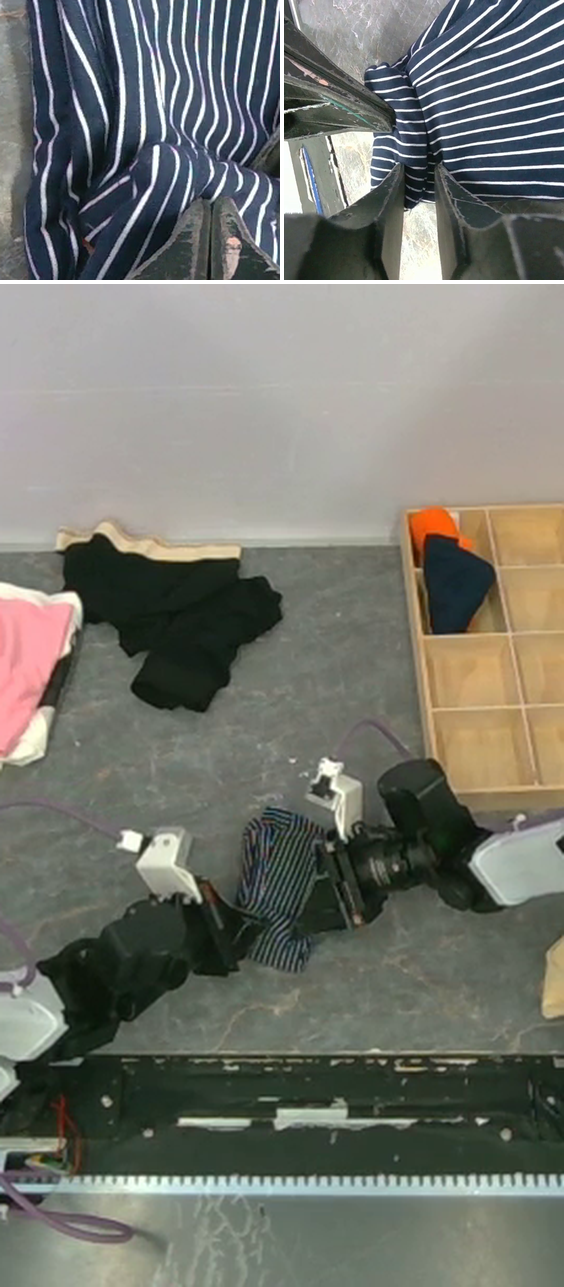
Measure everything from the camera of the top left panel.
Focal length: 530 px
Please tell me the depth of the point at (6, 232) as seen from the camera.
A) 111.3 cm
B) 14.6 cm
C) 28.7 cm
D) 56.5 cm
B
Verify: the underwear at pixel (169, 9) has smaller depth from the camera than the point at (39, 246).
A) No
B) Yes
A
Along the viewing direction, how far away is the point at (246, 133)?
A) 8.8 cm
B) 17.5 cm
B
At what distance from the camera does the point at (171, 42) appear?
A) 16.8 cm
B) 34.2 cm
A
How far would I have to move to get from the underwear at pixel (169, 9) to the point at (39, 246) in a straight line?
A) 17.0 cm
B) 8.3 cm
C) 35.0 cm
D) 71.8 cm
B
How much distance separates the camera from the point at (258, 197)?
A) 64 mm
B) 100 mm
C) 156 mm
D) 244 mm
C
